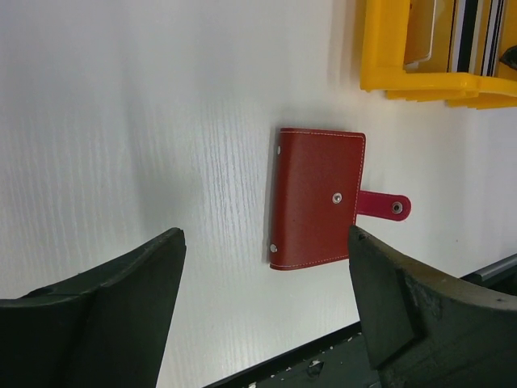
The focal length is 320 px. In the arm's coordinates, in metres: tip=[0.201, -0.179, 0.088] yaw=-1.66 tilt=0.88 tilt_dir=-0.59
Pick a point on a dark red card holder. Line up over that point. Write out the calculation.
Dark red card holder: pixel (318, 197)
Spot straight below the gripper: (210, 210)
Offset right in the image ≈ 0.080 m
Offset up in the image ≈ 0.005 m
Image right, in the arm's axes = (cos(yaw), sin(yaw)) = (cos(-1.66), sin(-1.66)) = (-0.089, -0.996)
Image up, in the arm's axes = (-sin(yaw), cos(yaw)) = (0.996, -0.089)
Move = offset right · image right + offset up · image up = 0.080 · (-0.089, -0.996) + 0.005 · (0.996, -0.089) = (-0.002, -0.080) m
Goal = tip + move = (0.201, -0.179) + (-0.002, -0.080) = (0.199, -0.259) m
Distance to move = √((-0.002)² + (-0.080)²) = 0.080 m
Lined up before moving (within 0.02 m)? 0.080 ≥ 0.02, so no
